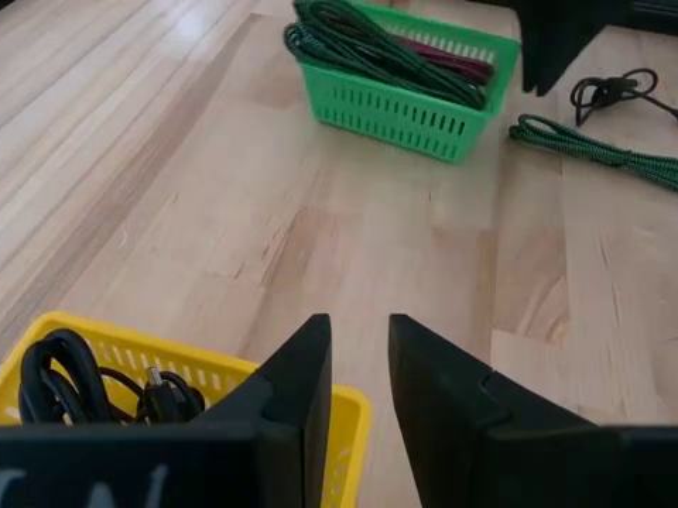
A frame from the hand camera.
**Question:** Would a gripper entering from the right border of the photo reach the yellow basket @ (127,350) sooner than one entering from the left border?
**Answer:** No.

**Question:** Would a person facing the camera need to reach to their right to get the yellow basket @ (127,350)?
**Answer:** Yes.

